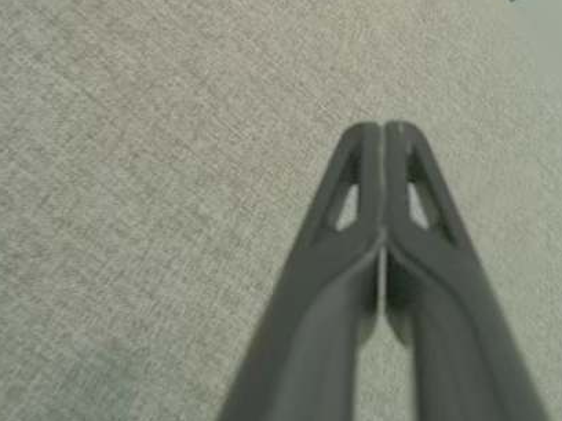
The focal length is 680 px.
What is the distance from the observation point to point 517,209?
0.931ft

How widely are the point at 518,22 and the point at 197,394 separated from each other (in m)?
0.328

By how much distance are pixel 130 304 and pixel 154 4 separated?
0.295ft

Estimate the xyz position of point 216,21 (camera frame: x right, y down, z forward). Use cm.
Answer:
(-2.0, -6.2, 21.5)

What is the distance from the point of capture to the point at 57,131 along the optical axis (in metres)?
0.170

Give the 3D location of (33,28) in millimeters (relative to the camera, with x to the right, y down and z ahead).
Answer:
(-62, -47, 175)

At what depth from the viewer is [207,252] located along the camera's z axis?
18.4 cm

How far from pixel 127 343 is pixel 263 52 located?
0.105 m

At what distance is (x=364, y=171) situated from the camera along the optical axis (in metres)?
0.090

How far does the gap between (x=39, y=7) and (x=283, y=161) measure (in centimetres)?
8.2

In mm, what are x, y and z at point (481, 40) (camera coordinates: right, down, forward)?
(106, -89, 332)

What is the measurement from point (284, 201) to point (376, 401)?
0.207 ft

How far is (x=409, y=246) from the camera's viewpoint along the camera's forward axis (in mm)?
77

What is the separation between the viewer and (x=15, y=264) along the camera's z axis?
0.155 metres

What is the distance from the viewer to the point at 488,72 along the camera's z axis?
0.320m

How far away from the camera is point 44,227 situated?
16.1 cm

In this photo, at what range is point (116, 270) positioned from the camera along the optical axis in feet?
0.552
